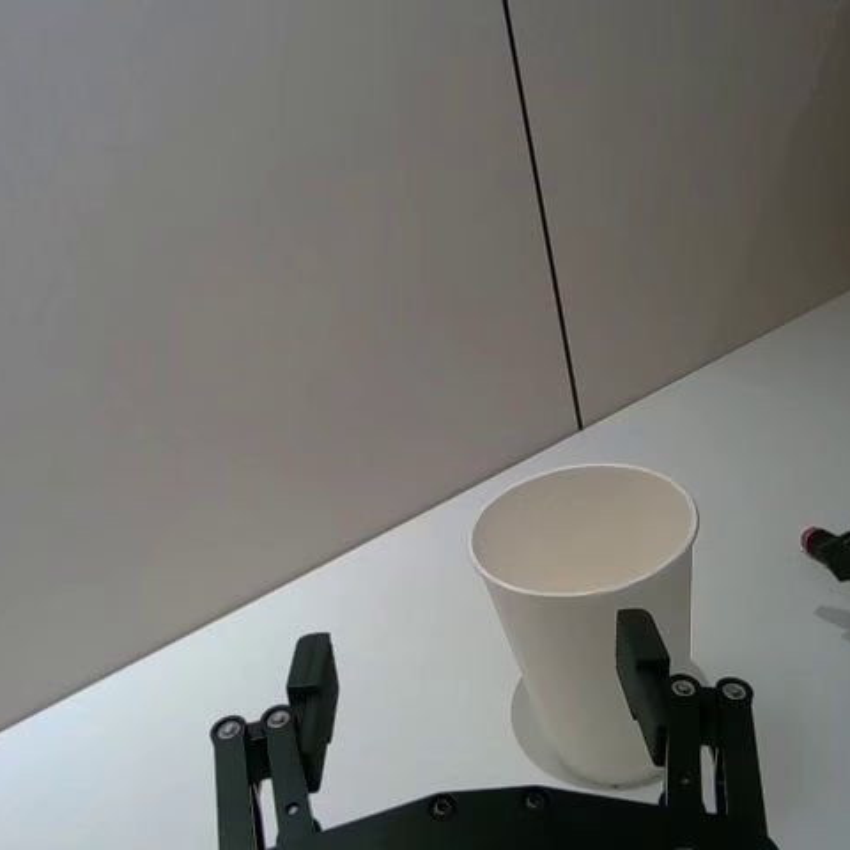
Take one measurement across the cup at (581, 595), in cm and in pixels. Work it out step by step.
True size ≈ 13.2 cm
Opposite edges: (577, 779), (585, 464)
Apparent size = √((585 - 577)² + (779 - 464)²) = 315 px
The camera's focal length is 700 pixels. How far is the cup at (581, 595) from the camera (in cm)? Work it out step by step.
Distance = focal length · true size / apparent size = 700 · 13.2 / 315 = 29.3 cm
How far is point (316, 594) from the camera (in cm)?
45.7
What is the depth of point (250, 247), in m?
0.414
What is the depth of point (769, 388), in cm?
58.5
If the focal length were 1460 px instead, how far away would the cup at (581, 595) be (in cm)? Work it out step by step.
Distance = focal length · true size / apparent size = 1460 · 13.2 / 315 = 61.2 cm
